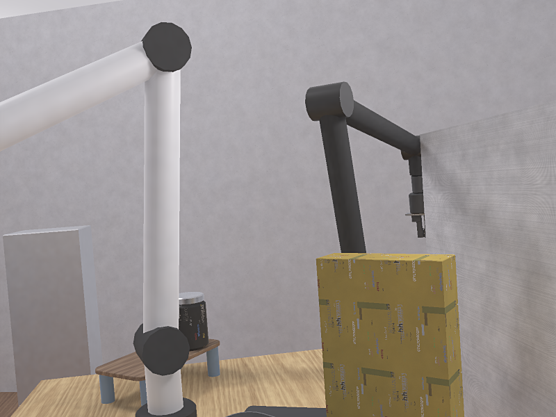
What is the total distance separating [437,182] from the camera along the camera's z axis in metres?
1.262

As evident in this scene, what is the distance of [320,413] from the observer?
3.043 ft

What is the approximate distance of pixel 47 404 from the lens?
3.535ft

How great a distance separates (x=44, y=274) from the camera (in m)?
2.378

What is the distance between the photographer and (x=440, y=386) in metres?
0.713

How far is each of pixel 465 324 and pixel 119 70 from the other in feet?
2.822

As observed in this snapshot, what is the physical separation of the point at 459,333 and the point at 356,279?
0.156 meters

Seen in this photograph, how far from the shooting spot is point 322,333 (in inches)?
31.85

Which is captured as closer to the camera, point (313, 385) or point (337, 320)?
point (337, 320)

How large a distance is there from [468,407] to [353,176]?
59.7 centimetres

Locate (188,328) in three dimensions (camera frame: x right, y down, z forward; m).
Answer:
(-0.183, 0.245, 1.123)

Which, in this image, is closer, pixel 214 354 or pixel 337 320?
pixel 337 320

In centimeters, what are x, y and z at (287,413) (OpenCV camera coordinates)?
(1.6, 35.1, 93.7)

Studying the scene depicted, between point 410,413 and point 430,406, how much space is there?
0.033 meters

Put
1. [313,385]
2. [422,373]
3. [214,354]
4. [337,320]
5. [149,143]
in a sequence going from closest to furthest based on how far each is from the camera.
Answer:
[422,373], [337,320], [149,143], [313,385], [214,354]

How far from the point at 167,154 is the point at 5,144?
9.52 inches

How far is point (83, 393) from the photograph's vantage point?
44.44 inches

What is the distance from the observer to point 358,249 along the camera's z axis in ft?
3.345

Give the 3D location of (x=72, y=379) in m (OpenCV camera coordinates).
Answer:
(-0.455, 0.380, 1.216)

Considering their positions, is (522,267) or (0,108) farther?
(522,267)

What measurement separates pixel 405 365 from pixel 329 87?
47.8 cm

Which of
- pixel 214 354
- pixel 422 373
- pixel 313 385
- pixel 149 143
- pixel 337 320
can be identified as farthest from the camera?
pixel 214 354

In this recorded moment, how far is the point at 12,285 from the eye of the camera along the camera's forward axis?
236.2 cm
